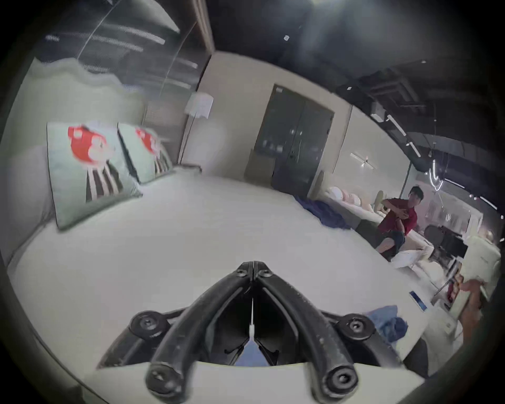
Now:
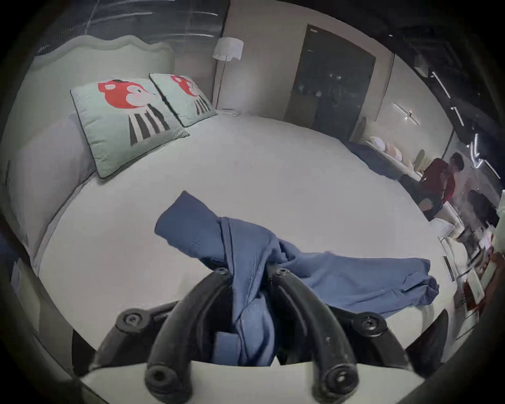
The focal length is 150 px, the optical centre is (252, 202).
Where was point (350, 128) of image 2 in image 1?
[309, 181]
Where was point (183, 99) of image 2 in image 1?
[143, 156]
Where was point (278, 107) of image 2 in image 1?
[239, 165]
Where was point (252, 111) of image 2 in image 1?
[213, 170]
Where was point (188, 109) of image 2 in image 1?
[147, 166]
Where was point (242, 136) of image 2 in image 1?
[192, 201]
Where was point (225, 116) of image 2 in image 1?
[182, 176]
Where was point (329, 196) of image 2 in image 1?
[270, 266]
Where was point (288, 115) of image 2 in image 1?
[247, 173]
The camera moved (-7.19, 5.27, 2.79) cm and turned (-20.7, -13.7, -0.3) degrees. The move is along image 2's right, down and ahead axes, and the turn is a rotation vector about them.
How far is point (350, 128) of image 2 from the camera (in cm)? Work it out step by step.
Same point in image 1: (309, 181)
Lens distortion: too large to triangulate
Estimated depth: about 241.0 cm
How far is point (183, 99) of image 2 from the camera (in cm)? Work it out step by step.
Same point in image 1: (143, 156)
Lens distortion: too large to triangulate
Estimated depth: about 63.7 cm
